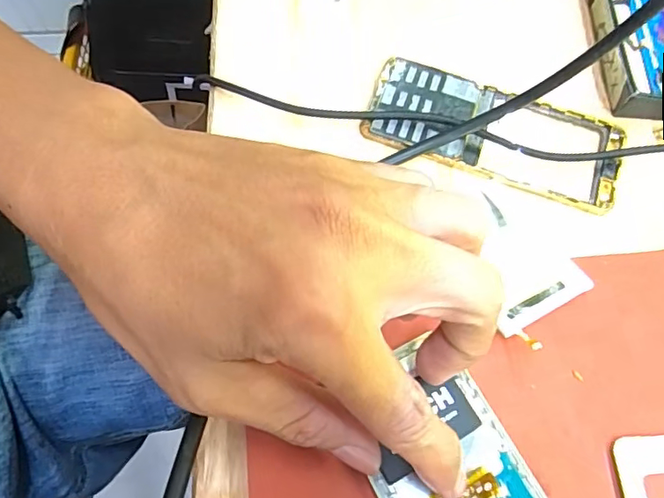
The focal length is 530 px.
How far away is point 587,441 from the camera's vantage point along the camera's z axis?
194mm

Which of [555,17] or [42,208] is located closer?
[42,208]

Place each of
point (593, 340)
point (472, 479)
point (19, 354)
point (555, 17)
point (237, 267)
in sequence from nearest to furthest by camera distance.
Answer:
point (237, 267), point (472, 479), point (593, 340), point (555, 17), point (19, 354)

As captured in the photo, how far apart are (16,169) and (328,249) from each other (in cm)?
9.1

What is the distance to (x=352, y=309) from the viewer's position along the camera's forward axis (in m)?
0.13

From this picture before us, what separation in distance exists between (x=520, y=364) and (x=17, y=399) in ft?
1.02

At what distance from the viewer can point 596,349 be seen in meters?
0.21

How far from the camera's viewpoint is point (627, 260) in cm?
22.6

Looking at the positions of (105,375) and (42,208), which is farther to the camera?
(105,375)

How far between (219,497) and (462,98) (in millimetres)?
205

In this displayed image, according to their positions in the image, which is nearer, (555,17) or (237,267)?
(237,267)

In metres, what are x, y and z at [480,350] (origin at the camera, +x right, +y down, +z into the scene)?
(0.047, 0.032, 0.166)

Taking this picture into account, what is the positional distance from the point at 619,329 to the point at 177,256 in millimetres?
177

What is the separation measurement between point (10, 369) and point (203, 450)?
217 millimetres

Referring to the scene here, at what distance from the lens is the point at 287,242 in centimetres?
12.9

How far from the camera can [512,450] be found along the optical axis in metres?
0.19

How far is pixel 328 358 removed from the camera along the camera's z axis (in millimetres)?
128

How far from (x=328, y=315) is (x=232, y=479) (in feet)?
0.34

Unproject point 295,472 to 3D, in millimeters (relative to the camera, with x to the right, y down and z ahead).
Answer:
(-13, 79, 187)

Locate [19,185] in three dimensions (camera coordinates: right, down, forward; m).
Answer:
(-0.087, -0.018, 0.146)

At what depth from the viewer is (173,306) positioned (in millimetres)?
132

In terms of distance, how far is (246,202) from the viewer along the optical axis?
136mm

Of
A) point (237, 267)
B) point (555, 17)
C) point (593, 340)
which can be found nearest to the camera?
point (237, 267)
